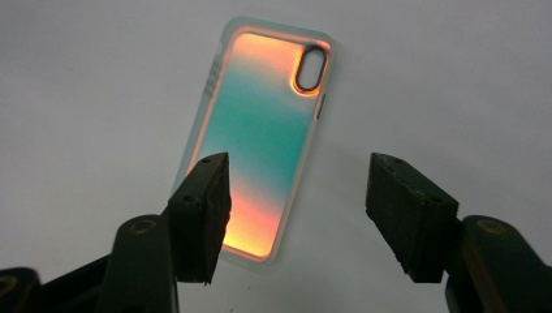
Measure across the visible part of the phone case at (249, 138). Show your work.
Actual size ≈ 7.7 cm
Edge pixels: (195, 122), (307, 156)
Size in the image = √((307 − 195)² + (156 − 122)²) = 117 px
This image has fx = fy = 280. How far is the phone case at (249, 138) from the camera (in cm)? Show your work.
Distance from the camera = focal length × actual size / size in the image = 280 × 7.7 / 117 = 18.4 cm
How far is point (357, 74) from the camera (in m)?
0.18
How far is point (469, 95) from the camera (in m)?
0.17
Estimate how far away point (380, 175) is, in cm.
9.0
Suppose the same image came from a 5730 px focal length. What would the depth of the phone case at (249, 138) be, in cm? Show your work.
Distance from the camera = focal length × actual size / size in the image = 5730 × 7.7 / 117 = 377.1 cm
